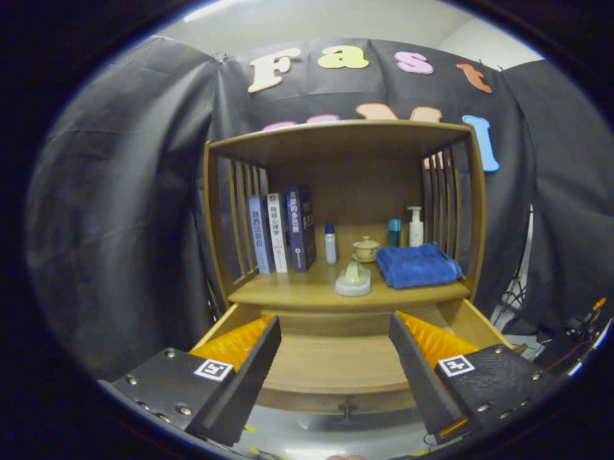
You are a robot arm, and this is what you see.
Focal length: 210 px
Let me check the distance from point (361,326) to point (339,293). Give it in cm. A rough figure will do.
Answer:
The distance of point (361,326) from point (339,293) is about 14cm.
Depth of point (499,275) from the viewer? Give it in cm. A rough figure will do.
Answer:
The z-distance from the camera to point (499,275) is 67cm.
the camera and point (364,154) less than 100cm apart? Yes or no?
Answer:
Yes
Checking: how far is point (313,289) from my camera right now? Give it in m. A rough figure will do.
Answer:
The depth of point (313,289) is 0.46m.
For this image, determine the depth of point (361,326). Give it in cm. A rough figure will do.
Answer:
The depth of point (361,326) is 46cm.
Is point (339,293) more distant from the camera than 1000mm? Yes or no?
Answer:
No
